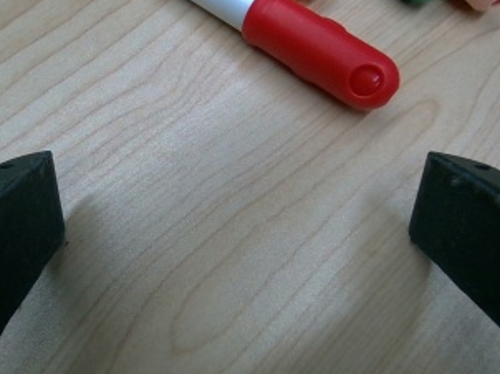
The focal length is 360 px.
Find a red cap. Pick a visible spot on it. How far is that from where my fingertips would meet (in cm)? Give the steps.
Where the fingertips would meet: pixel (242, 181), depth ≈ 11.2 cm
Red cap: pixel (315, 47), depth ≈ 10.0 cm
Ahead = object depth − fingertip depth = 10.0 − 11.2 = -1.2 cm
Right of the fingertips ≈ 1.9 cm
Down from the fingertips ≈ -3.8 cm
Distance = √(ahead² + right² + down²) = √((-1.2)² + 1.9² + (-3.8)²) = 4.4 cm
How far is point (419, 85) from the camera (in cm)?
11.3
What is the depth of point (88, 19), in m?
0.123
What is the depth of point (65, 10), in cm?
12.4
